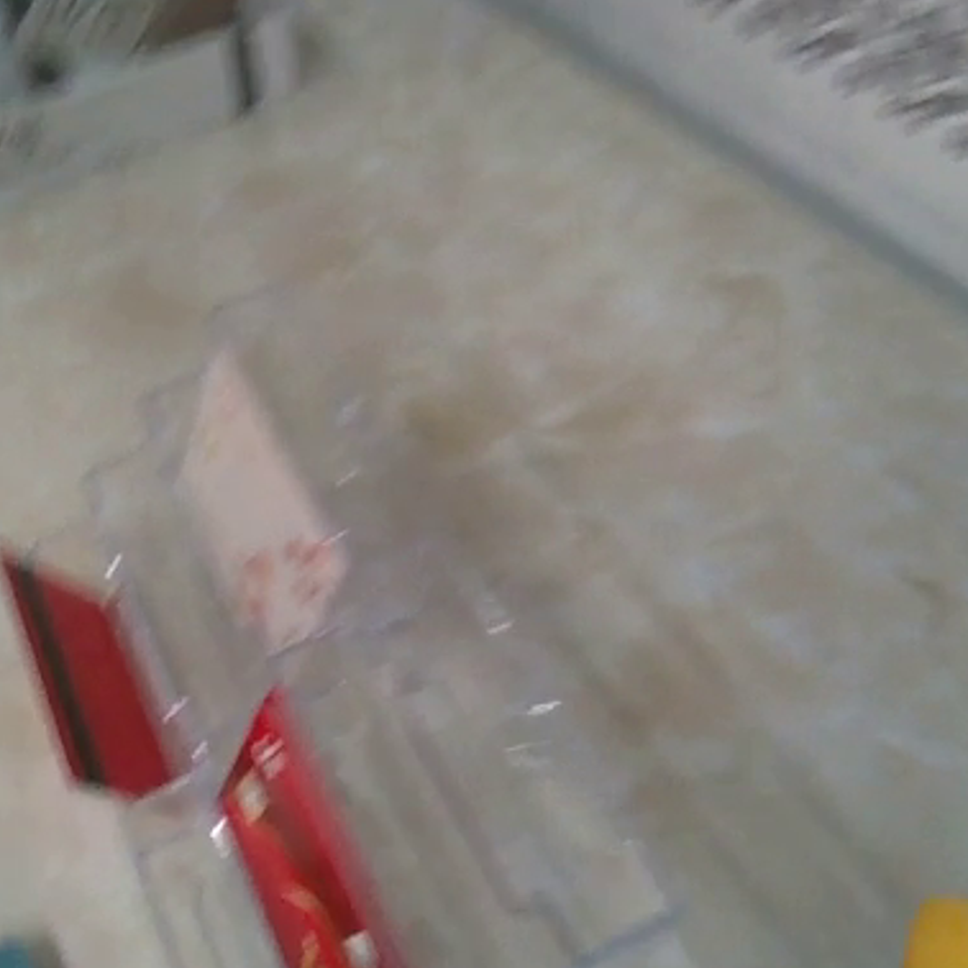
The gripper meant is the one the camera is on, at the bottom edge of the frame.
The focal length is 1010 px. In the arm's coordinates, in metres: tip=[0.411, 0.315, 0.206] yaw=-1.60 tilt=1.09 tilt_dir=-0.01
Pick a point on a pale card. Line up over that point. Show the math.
Pale card: at (249, 500)
Going straight down, the gripper lands: below the picture
Offset right in the picture ≈ -0.046 m
Offset up in the picture ≈ 0.151 m
Picture right, in the arm's axes = (cos(yaw), sin(yaw)) = (cos(-1.60), sin(-1.60)) = (-0.029, -1.000)
Picture up, in the arm's axes = (-sin(yaw), cos(yaw)) = (1.000, -0.029)
Move = offset right × picture right + offset up × picture up = -0.046 × (-0.029, -1.000) + 0.151 × (1.000, -0.029) = (0.152, 0.042) m
New position = tip + move = (0.411, 0.315) + (0.152, 0.042) = (0.563, 0.357) m
Length of the move = √(0.152² + 0.042²) = 0.158 m
Lined up to begin with (within 0.02 m)? 0.158 ≥ 0.02, so no
